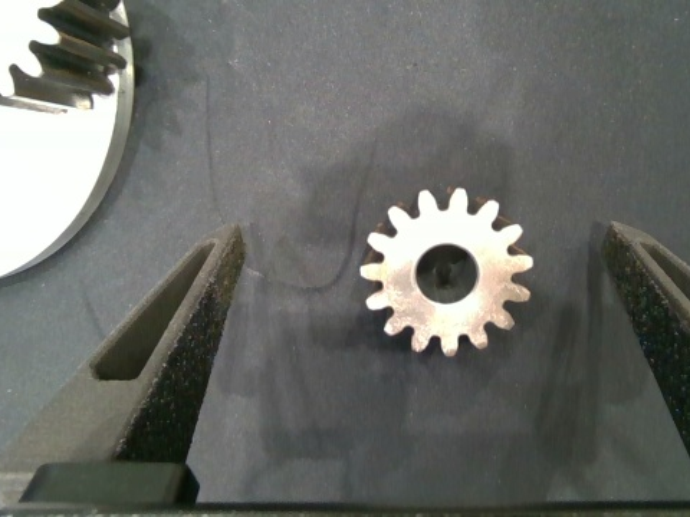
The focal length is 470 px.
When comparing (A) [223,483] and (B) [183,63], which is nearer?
(B) [183,63]

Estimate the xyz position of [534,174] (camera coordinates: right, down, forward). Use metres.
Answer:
(0.053, -0.024, 0.128)

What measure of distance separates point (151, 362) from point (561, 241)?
10.9cm

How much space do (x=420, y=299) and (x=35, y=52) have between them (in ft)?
0.339

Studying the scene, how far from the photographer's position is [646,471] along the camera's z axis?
0.138 m

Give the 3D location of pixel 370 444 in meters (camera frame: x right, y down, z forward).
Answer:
(0.008, 0.060, 0.150)

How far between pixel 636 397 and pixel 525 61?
0.343ft

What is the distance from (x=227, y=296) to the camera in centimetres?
12.0

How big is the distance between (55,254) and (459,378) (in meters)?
0.133

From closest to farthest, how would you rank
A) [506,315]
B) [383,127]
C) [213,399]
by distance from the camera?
[506,315] → [383,127] → [213,399]

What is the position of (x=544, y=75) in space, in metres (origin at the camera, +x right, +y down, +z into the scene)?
(0.054, -0.050, 0.123)

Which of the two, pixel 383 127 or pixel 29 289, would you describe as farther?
pixel 29 289

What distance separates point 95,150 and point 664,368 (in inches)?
6.06

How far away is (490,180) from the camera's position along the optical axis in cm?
13.0

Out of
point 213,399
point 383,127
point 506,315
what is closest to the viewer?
point 506,315

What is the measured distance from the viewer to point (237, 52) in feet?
0.440

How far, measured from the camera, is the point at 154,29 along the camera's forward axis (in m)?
0.137

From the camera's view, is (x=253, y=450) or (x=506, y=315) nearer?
(x=506, y=315)

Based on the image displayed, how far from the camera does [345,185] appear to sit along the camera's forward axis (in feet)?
0.447

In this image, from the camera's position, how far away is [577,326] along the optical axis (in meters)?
0.134

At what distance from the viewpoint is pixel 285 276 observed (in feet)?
0.472

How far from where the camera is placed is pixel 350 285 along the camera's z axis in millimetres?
141

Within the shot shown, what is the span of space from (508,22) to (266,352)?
11.9cm
